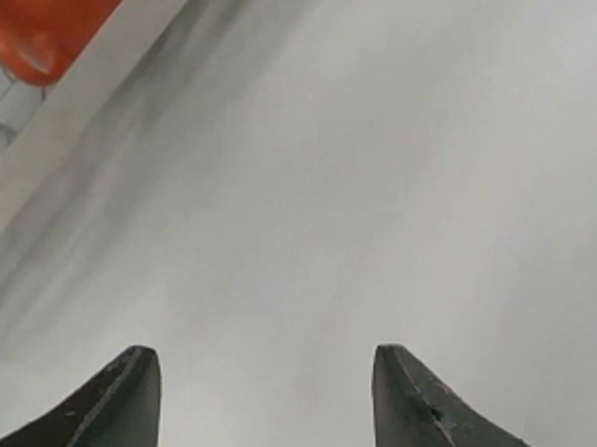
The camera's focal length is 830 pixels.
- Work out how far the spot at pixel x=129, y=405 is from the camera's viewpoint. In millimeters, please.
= 116
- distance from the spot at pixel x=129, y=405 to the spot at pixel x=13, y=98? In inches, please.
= 22.8
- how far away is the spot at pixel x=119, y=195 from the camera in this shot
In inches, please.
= 20.1
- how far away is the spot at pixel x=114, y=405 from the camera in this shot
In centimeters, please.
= 10.9
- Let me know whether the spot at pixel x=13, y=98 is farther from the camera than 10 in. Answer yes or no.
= yes
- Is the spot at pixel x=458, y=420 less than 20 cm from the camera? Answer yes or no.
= yes
